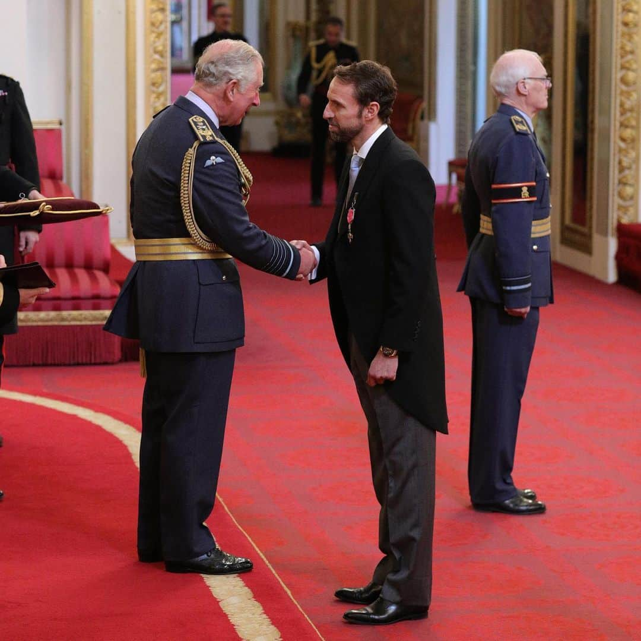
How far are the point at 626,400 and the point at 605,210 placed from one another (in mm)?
6079

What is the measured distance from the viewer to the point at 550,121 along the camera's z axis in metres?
20.1

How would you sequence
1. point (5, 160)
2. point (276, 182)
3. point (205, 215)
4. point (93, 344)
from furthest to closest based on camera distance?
point (276, 182), point (93, 344), point (5, 160), point (205, 215)

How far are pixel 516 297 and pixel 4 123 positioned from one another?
2.96 metres

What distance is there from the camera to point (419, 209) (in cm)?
600

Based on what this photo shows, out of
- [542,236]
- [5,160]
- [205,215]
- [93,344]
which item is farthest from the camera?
[93,344]

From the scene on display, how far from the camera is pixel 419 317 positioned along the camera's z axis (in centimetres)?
606

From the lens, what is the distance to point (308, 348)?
13.2 metres

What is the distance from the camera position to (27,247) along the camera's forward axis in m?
9.07

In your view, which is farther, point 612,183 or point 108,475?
point 612,183

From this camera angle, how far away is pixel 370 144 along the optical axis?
618 centimetres

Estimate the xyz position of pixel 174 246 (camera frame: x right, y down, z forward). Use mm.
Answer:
(-421, -213, 6502)

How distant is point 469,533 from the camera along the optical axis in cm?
774

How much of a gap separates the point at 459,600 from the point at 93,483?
2.20m

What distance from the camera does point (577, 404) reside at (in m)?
10.9

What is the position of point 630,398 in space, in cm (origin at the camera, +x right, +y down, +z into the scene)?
(152, 38, 1112)

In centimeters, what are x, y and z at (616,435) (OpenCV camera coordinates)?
(130, 51, 994)

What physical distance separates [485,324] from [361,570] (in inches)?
53.9

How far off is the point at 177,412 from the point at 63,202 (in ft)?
3.22

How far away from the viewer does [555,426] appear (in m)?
10.2

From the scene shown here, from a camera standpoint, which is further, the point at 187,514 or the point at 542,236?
the point at 542,236

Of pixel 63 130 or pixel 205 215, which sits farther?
pixel 63 130

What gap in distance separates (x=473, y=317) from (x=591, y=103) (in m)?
9.17
